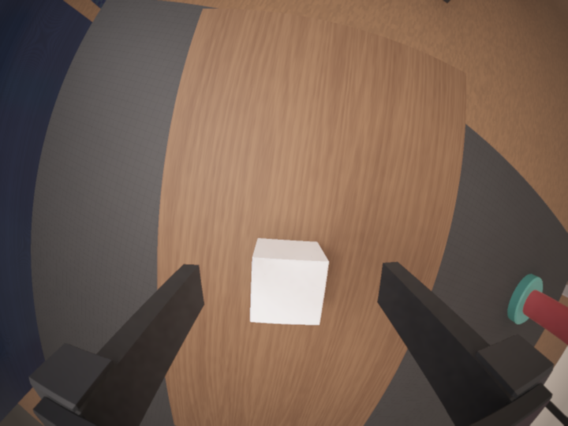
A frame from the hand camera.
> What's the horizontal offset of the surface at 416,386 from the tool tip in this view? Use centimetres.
right: 21.1 centimetres
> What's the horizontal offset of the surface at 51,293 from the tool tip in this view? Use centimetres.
left: 36.2 centimetres
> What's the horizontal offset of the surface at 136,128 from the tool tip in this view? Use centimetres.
left: 16.1 centimetres
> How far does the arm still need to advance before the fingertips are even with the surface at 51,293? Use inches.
4.6 inches
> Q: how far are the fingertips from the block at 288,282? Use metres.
0.075 metres
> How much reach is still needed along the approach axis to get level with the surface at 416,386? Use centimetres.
13.1 centimetres
